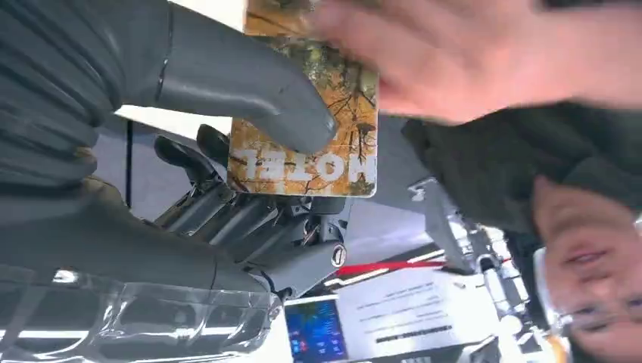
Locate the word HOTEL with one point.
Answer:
(328, 168)

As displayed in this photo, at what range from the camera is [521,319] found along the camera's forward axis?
1441 millimetres

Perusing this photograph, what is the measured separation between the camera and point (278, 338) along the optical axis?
12.177 ft
